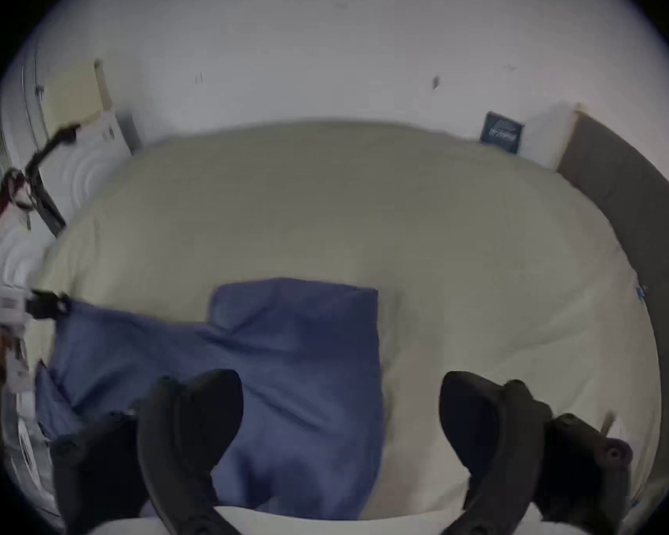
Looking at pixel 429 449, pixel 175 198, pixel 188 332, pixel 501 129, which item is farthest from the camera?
pixel 501 129

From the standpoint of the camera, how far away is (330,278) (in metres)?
0.258

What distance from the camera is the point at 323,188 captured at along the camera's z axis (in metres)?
0.369

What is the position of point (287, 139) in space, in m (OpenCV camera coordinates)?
(-0.131, -0.351, 0.538)

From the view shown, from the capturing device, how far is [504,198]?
34.9 cm

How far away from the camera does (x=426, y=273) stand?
0.257m

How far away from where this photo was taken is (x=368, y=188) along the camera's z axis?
365mm

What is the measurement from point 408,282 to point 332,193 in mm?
200

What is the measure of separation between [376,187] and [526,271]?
0.281 metres

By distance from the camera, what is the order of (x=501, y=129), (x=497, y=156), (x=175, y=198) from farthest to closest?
(x=501, y=129) → (x=497, y=156) → (x=175, y=198)

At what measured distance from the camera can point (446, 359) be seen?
0.194 metres

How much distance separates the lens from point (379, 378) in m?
0.186

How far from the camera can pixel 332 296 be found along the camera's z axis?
0.228 meters

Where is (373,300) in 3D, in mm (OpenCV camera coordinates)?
(40, 34, 228)

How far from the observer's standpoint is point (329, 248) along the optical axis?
0.941 ft

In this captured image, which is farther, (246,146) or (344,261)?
(246,146)

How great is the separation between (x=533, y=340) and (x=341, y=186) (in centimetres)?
37.4

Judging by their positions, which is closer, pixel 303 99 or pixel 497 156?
pixel 497 156

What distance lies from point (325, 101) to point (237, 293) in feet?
2.709

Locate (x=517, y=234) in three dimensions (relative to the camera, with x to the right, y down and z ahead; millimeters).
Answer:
(309, -58, 289)

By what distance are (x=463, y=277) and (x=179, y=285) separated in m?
0.379

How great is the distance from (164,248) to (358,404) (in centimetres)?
37.1

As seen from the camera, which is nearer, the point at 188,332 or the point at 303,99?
the point at 188,332
